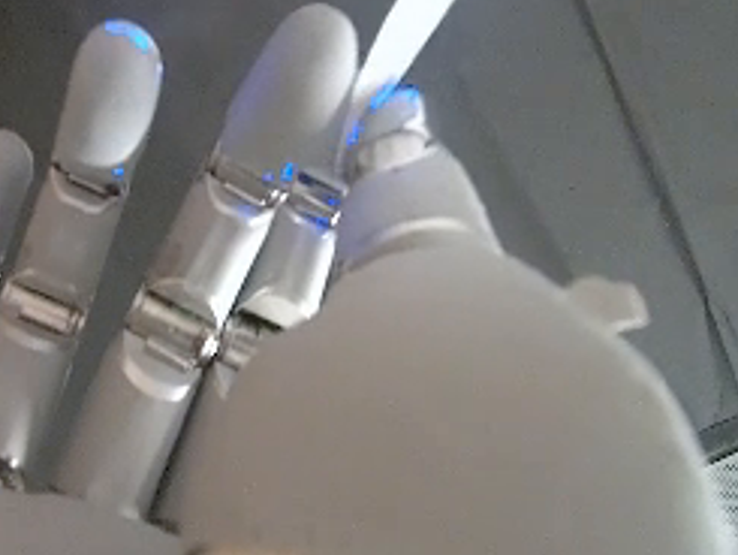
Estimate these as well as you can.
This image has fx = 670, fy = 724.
Estimate the real-world distance between pixel <588, 218> and pixel <498, 88>. Use cm. Answer: 13.6
So how far away from us is pixel <498, 88> in this picture (cm)? Answer: 56.2
Please compute the straight-line distance between pixel <43, 58> and pixel <471, 10>. Use cm. Answer: 30.3
How much is the distance from pixel <673, 7> to pixel <679, 381> (cm)? Answer: 32.0
Are the camera and pixel <588, 218> more than 30 cm apart? Write 1 for yes and 0 for no. Answer: 1
Please report the distance between the lens and pixel <43, 58>. Use cm. Answer: 45.0
